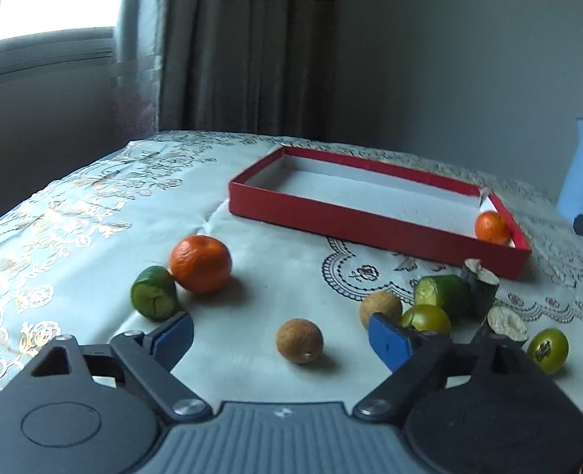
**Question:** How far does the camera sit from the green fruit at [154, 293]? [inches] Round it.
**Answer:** Estimated at 7 in.

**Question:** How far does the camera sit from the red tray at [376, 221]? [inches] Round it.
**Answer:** Estimated at 11 in.

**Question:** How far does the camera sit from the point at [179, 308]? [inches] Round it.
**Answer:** Estimated at 8 in.

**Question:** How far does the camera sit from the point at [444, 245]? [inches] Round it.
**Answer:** Estimated at 11 in.

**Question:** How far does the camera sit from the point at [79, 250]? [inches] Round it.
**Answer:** Estimated at 9 in.

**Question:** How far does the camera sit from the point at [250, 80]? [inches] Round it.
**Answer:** Estimated at 34 in.

